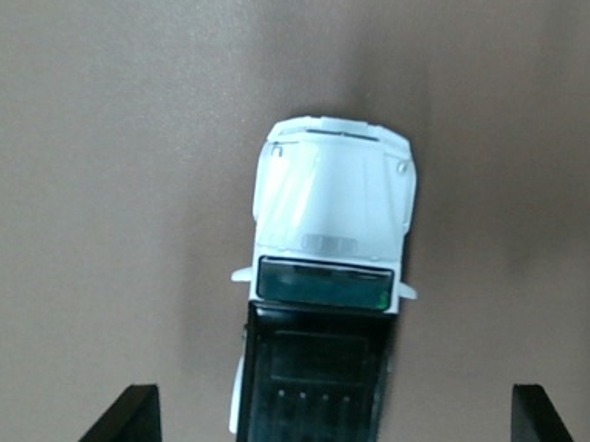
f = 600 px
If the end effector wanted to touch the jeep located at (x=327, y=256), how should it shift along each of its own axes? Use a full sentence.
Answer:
Relative to the jaws and in their own frame, the jeep located at (x=327, y=256) is 0.2 inches to the left, 1.4 inches up and 0.8 inches forward.
